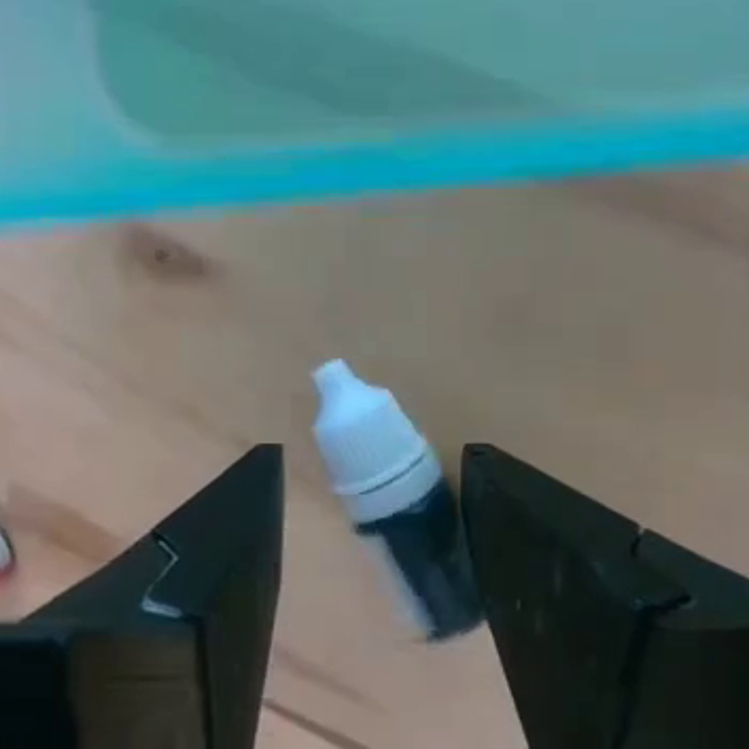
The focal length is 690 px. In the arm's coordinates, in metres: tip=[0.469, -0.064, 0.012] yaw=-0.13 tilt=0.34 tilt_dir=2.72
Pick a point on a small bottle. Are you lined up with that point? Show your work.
Small bottle: pixel (378, 455)
Going straight down, the gripper lands at: (398, 463)
Gap right in the image: about -0.003 m
Gap up in the image: about 0.002 m
Image right, in the arm's axes = (cos(yaw), sin(yaw)) = (cos(-0.13), sin(-0.13)) = (0.992, -0.130)
Image up, in the arm's axes = (-sin(yaw), cos(yaw)) = (0.130, 0.992)
Move = gap right * image right + gap up * image up = -0.003 * (0.992, -0.130) + 0.002 * (0.130, 0.992) = (-0.003, 0.002) m
Target = tip + move = (0.469, -0.064) + (-0.003, 0.002) = (0.466, -0.062) m
Length of the move = sqrt((-0.003)^2 + 0.002^2) = 0.004 m
Lined up (within 0.02 m)? 0.004 < 0.02, so yes
